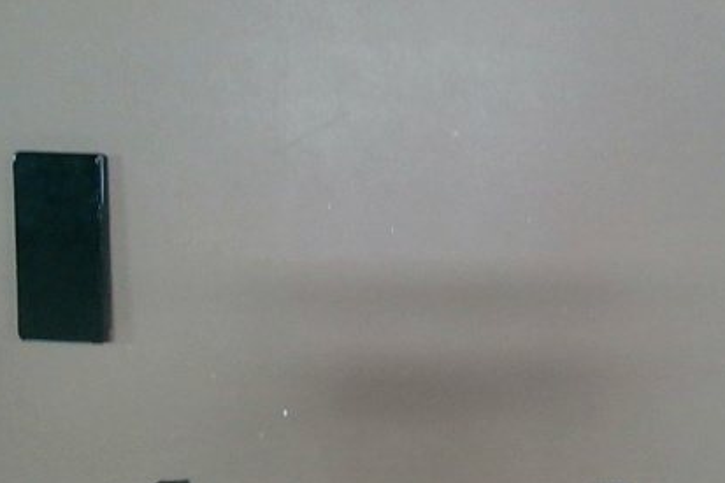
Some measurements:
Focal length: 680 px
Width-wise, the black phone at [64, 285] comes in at 74 millimeters.
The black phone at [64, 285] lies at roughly 556 millimeters from the camera.
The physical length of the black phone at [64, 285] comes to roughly 154 millimeters.
